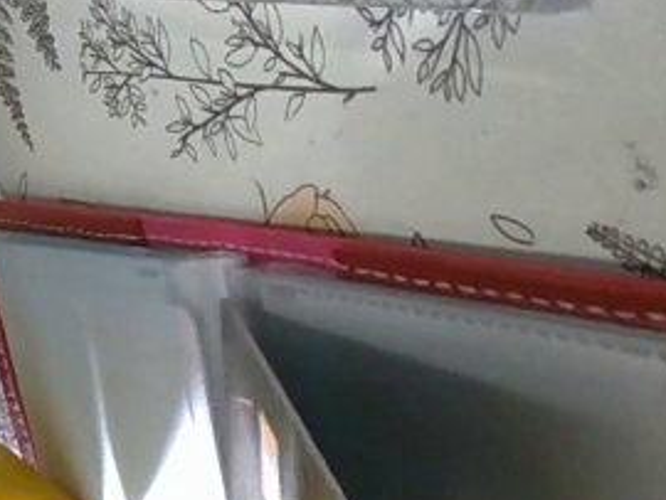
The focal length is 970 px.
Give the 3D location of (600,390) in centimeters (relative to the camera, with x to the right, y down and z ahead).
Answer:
(2.5, 1.3, 8.9)

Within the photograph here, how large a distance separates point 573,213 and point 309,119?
0.04m

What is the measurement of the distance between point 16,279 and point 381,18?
0.308 feet

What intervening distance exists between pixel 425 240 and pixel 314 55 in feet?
0.08

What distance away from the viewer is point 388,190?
0.11 meters

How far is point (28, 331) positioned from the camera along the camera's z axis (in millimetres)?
171

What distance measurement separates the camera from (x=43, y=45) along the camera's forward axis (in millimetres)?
154

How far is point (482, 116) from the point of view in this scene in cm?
9.5

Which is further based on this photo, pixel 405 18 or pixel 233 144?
pixel 233 144

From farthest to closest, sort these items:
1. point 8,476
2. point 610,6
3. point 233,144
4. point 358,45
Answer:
point 8,476
point 233,144
point 358,45
point 610,6

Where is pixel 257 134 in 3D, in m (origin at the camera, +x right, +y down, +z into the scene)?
(-0.009, -0.014, 0.121)

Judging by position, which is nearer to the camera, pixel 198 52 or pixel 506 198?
pixel 506 198

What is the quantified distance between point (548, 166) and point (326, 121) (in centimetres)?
3.0

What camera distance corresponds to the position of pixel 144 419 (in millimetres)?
150

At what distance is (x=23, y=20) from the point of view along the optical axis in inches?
6.17

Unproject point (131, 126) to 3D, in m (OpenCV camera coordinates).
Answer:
(-0.029, -0.017, 0.142)

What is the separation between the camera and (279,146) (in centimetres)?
11.9

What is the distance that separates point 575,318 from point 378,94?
3.2cm

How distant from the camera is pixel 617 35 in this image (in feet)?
0.27

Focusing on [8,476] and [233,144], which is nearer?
[233,144]

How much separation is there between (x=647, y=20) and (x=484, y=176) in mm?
22

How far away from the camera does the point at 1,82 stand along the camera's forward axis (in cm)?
16.8

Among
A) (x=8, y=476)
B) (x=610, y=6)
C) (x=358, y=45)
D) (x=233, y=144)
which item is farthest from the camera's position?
(x=8, y=476)
